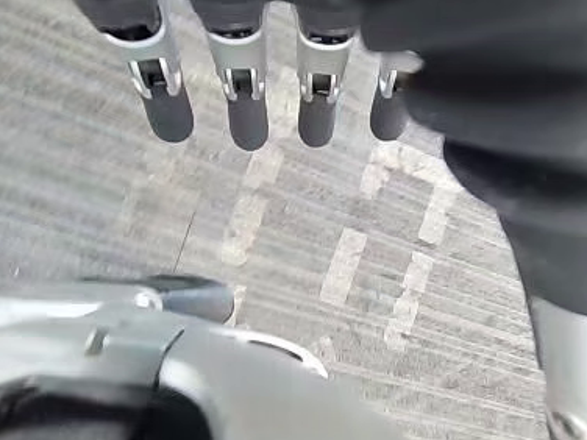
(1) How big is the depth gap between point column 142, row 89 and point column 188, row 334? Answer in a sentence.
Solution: That's about 2.8 inches.
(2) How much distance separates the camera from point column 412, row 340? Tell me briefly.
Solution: Roughly 25.5 inches.
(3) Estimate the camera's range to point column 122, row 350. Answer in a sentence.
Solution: Its depth is about 3.7 inches.
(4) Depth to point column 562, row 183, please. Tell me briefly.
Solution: 2.1 inches from the camera.
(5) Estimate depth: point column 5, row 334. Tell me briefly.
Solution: Estimated at 4.1 inches.
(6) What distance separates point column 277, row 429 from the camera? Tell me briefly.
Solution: 2.7 inches, roughly.
